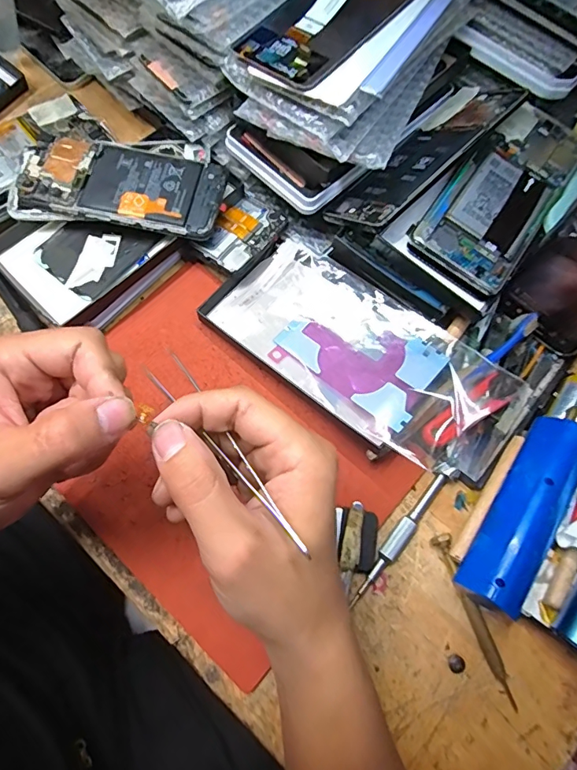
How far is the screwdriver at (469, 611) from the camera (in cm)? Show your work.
Edge pixels: (436, 534), (518, 710)
Physical span across the line of sight ~ 12.7 cm
Span in pixels = sqrt((518 - 436)**2 + (710 - 534)**2) = 194 px
Focal length ~ 460 px
Distance = focal length * physical span / span in pixels = 460 * 12.7 / 194 = 30.1 cm
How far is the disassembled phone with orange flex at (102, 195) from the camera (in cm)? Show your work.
Edge pixels: (18, 174), (223, 196)
Physical span across the line of sight ~ 16.6 cm
Span in pixels = sqrt((223 - 18)**2 + (196 - 174)**2) = 206 px
Distance = focal length * physical span / span in pixels = 460 * 16.6 / 206 = 37.1 cm
